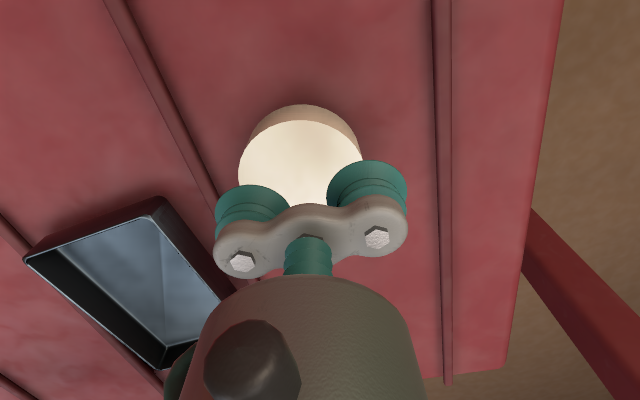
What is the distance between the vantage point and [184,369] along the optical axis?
81mm

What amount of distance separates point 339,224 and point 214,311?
0.165 feet

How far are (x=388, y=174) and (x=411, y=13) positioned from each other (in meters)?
0.103

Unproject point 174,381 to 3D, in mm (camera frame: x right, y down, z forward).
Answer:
(-36, 44, 79)

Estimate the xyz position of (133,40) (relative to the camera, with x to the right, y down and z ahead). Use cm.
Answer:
(-9.7, -8.3, 16.8)

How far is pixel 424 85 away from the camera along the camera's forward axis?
0.190 metres

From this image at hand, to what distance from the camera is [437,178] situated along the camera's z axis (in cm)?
21.9

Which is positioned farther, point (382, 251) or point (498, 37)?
point (498, 37)

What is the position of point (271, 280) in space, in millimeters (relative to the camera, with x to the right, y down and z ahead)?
(-10, 17, 67)

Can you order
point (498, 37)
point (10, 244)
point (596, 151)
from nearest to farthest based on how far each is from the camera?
point (498, 37) → point (10, 244) → point (596, 151)

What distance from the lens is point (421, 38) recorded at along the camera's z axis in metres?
0.176

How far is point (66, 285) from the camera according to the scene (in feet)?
0.820

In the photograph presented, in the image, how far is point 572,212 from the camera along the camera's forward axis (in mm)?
1090

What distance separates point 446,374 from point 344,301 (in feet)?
1.189

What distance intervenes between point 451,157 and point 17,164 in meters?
0.287

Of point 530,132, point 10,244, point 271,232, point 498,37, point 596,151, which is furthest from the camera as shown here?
point 596,151

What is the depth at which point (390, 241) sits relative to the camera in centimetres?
11.2

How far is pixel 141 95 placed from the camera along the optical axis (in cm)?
19.1

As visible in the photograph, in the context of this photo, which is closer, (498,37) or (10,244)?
(498,37)

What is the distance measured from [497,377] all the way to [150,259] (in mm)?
1972

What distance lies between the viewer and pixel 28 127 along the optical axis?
0.201m

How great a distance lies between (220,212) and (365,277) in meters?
0.179

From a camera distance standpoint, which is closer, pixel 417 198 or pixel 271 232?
pixel 271 232
